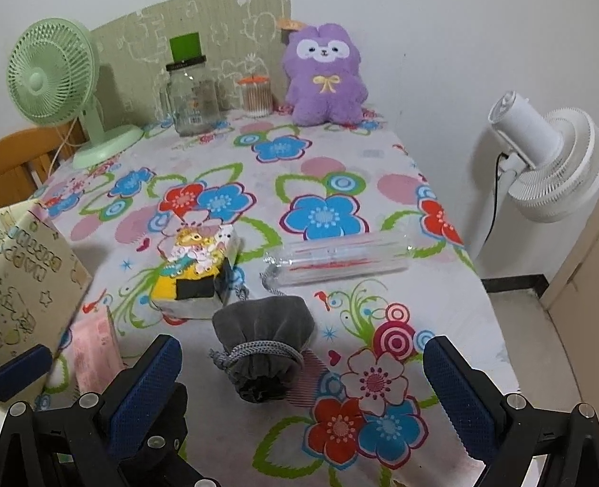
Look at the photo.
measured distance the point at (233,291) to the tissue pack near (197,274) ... 1.2 inches
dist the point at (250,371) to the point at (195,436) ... 2.3 inches
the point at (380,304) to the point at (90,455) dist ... 7.4 inches
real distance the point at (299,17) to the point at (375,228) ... 18.7 inches
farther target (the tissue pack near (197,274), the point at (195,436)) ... the tissue pack near (197,274)
